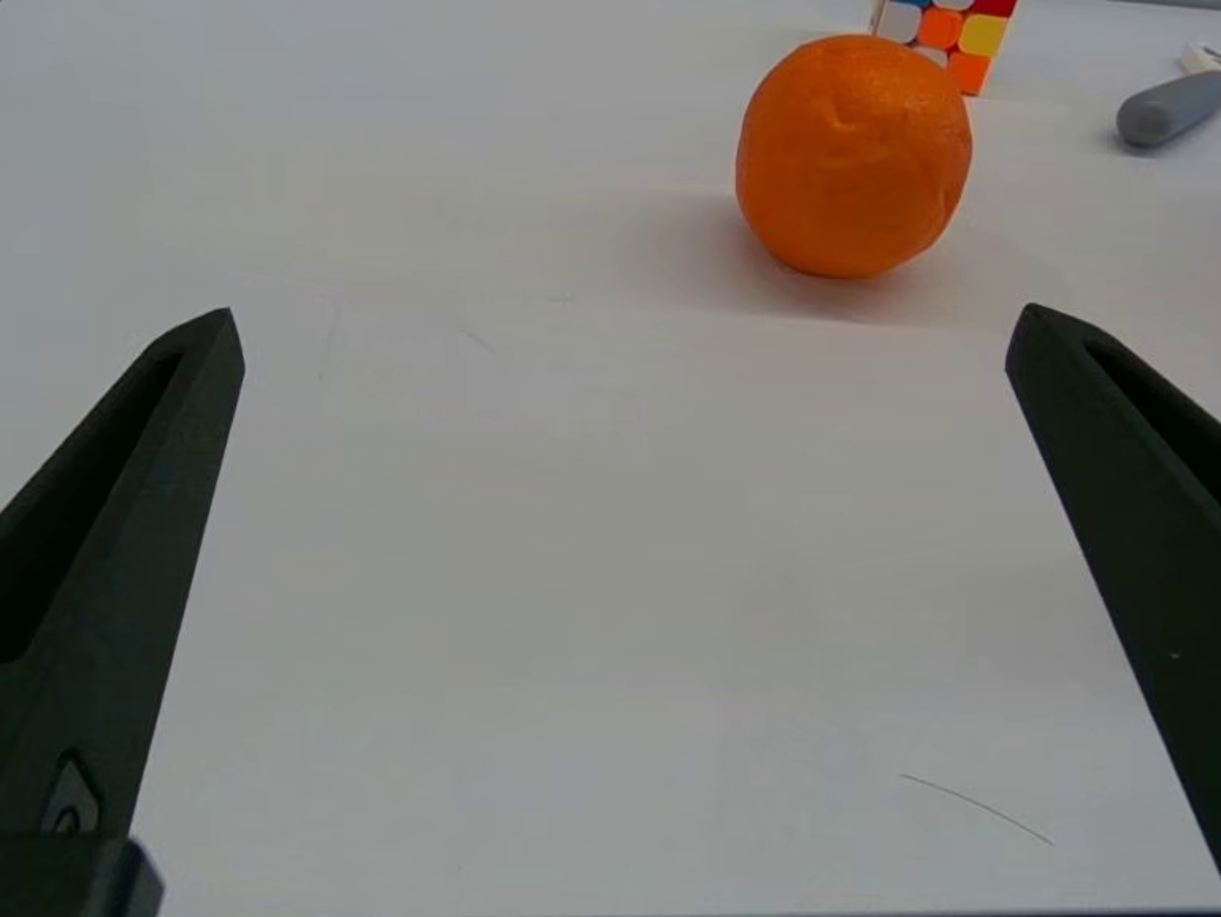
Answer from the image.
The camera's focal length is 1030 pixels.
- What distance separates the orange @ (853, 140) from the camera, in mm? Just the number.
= 308
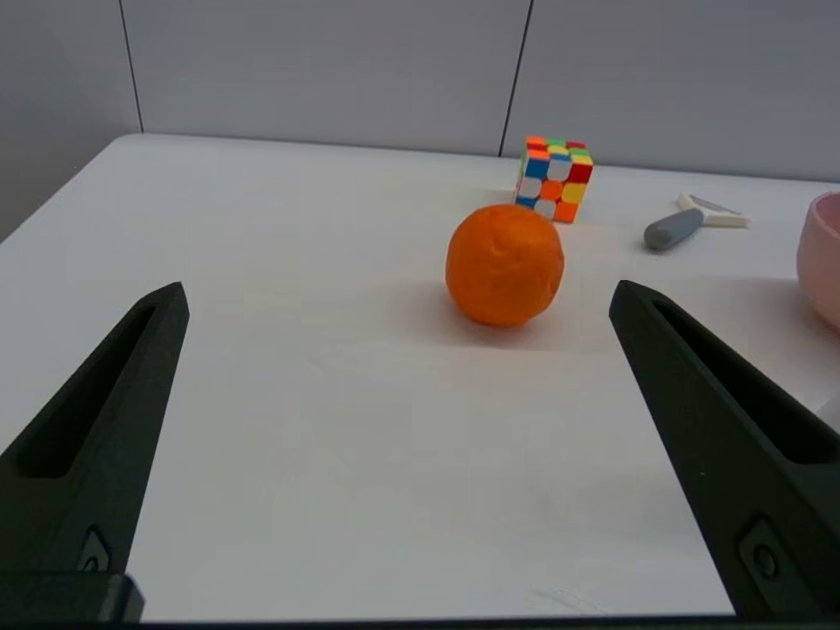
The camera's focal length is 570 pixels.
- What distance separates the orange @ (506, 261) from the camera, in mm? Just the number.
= 338
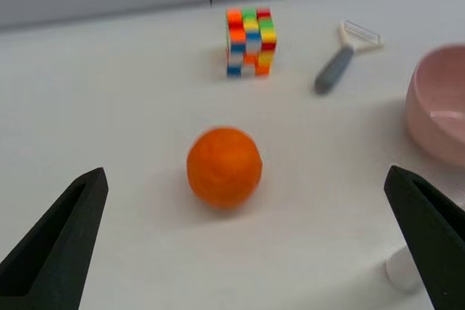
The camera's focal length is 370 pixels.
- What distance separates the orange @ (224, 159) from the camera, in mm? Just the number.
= 337
